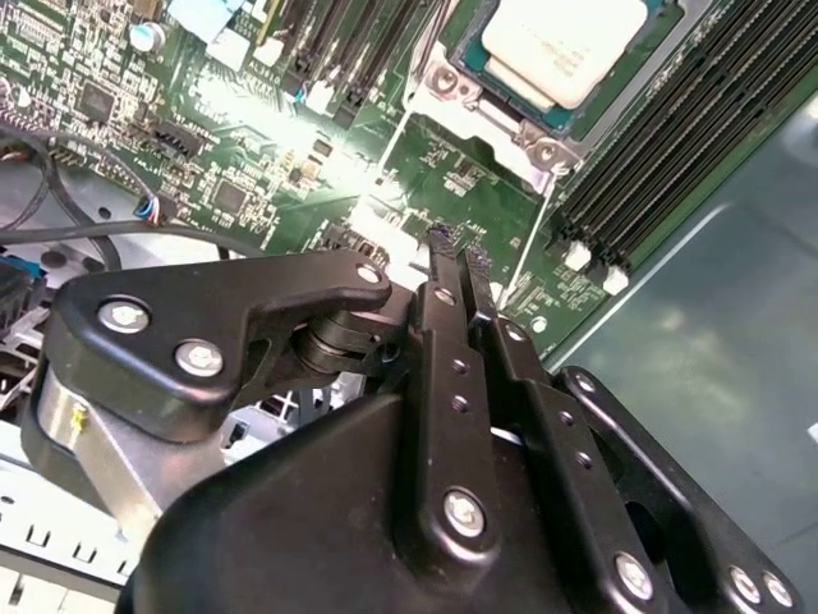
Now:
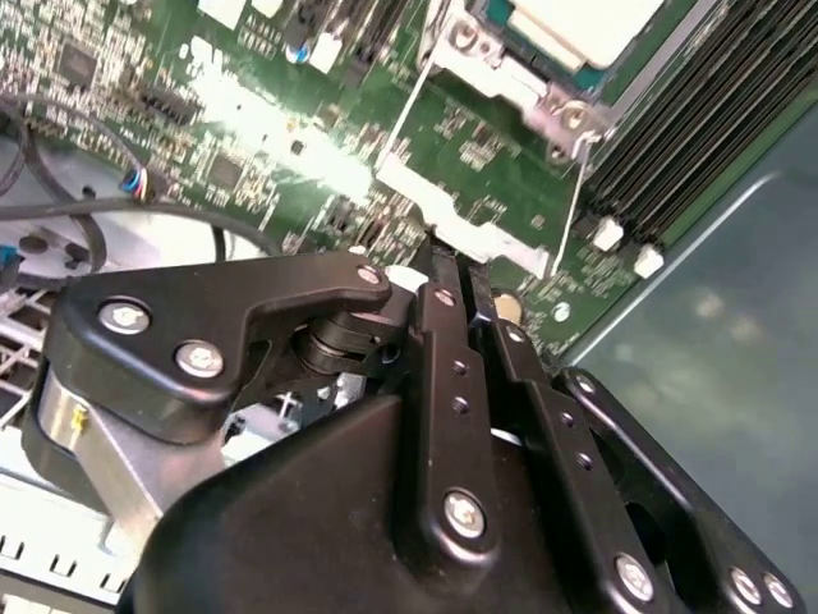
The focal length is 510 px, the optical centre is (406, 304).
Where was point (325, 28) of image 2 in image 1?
[319, 73]
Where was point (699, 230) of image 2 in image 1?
[664, 252]
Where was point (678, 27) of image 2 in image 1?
[639, 72]
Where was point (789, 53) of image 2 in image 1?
[741, 94]
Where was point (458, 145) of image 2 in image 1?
[441, 174]
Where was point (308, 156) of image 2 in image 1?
[305, 184]
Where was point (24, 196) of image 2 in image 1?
[49, 221]
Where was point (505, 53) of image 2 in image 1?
[482, 94]
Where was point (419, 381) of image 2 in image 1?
on the gripper
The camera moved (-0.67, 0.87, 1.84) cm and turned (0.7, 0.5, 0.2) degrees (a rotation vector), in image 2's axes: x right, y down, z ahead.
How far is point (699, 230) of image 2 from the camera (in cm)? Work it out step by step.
Match in image 1: (664, 252)
Lens distortion: small
Corrected for the turn = (664, 252) rotated by (-0.7, -0.5, -0.2) degrees = (658, 258)
Parallax in x = 658 - 699 = -41 px
Pixels from centre = 658 - 406 = 252 px
Depth = (focal length · move right - pixels from centre · move ahead) / parallax = (510 · (-0.67) - 252 · 1.84) / (-41) = (-341.7 - 463.68) / (-41) = -805.38 / (-41) = 19.6 cm
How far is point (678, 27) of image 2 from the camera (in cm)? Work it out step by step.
Match in image 1: (639, 72)
Lens distortion: small
Corrected for the turn = (639, 72) rotated by (-0.7, -0.5, -0.2) degrees = (632, 80)
Parallax in y = 80 - 27 = 53 px
Pixels from centre = 80 - 304 = -224 px
Depth = (focal length · move down - pixels from centre · move ahead) / parallax = (510 · 0.87 - (-224) · 1.84) / 53 = (443.7 - (-412.16)) / 53 = 855.86 / 53 = 16.1 cm
